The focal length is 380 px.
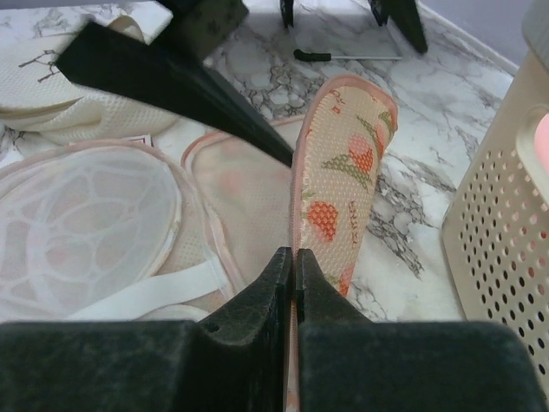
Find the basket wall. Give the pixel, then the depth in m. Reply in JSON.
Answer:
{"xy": [548, 258], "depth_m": 0.173}

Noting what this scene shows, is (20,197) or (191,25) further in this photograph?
(20,197)

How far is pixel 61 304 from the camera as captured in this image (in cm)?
26.7

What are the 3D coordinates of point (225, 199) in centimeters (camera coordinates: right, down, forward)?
(-4.1, -0.5, 33.4)

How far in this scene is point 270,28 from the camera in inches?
21.77

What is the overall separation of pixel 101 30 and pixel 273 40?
441 mm

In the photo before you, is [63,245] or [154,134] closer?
[63,245]

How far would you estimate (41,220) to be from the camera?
1.024 ft

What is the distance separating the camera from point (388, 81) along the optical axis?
0.474 meters

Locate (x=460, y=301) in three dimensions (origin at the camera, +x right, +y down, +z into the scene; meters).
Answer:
(0.137, 0.070, 0.262)

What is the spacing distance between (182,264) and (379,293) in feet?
0.492

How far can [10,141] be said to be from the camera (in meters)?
0.371

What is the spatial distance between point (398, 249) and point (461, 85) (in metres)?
0.304

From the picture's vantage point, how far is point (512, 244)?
20.3 centimetres

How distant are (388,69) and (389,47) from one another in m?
0.064

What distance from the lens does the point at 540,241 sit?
0.178m

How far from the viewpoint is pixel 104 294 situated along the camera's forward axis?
272 millimetres

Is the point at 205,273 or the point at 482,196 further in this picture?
the point at 205,273
